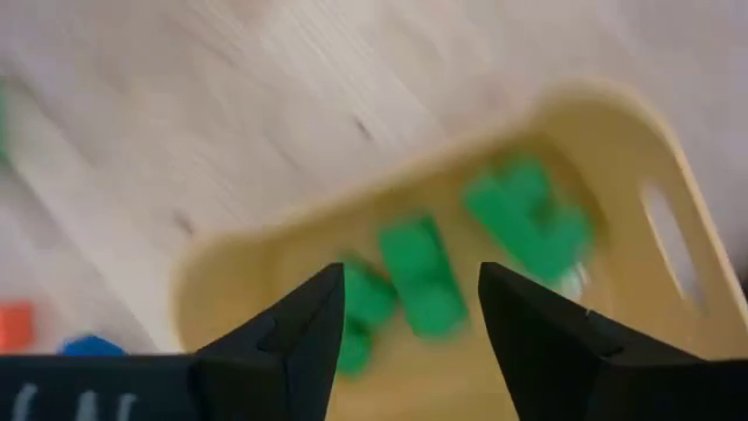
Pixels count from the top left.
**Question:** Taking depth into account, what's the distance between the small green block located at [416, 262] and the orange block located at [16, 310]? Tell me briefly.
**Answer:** Around 0.285m.

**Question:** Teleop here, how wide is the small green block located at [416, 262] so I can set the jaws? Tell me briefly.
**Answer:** It's about 0.029m across.

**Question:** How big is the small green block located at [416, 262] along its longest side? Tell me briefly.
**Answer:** Maybe 0.059m.

